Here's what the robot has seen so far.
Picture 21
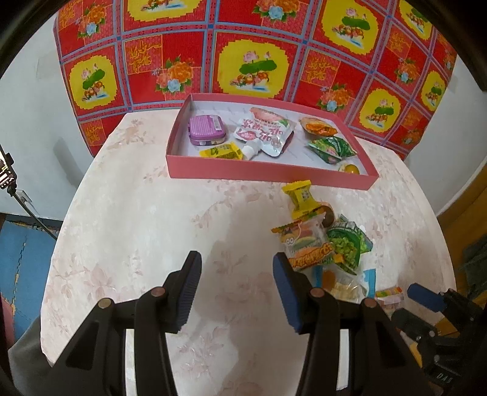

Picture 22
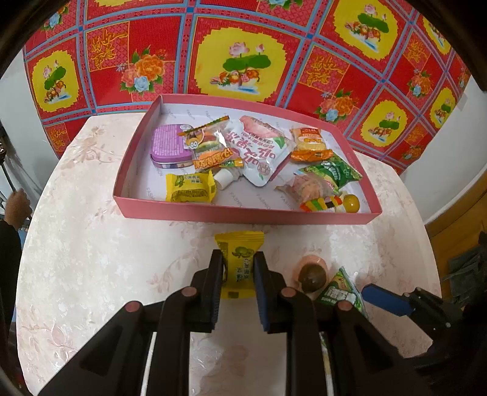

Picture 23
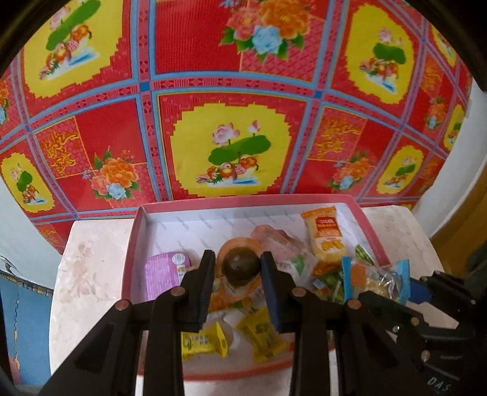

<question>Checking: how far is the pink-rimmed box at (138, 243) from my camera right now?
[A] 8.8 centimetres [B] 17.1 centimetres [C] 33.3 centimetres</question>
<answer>B</answer>
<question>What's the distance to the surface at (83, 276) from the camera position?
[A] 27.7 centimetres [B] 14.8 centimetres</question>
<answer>B</answer>
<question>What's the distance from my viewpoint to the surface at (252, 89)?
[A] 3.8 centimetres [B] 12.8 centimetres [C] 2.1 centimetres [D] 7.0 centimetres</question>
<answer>B</answer>
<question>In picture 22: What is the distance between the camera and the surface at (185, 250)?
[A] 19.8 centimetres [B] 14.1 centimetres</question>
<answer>B</answer>
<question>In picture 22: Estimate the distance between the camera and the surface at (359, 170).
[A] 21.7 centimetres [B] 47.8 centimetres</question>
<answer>A</answer>
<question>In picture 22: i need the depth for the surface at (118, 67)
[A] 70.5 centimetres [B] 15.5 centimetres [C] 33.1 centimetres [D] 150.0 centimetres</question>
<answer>B</answer>
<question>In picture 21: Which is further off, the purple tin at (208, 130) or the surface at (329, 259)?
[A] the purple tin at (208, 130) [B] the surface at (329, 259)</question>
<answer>A</answer>
